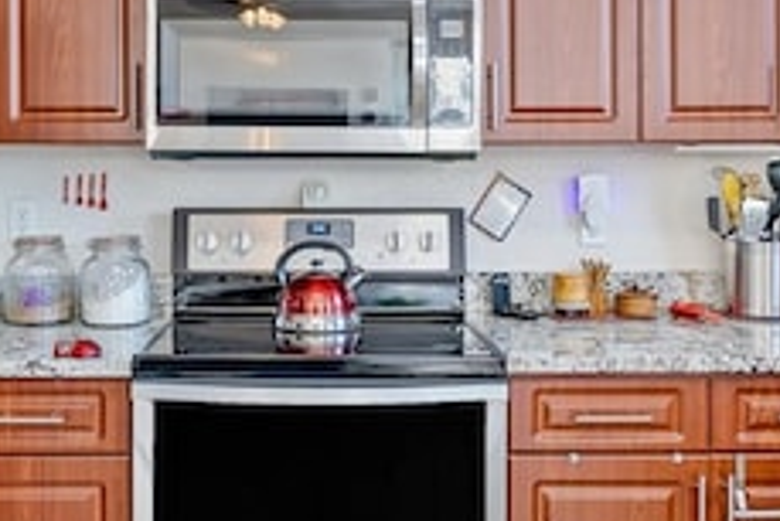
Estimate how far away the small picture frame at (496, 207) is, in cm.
292.0
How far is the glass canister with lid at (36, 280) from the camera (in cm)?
275.6
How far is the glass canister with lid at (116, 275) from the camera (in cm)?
266.6
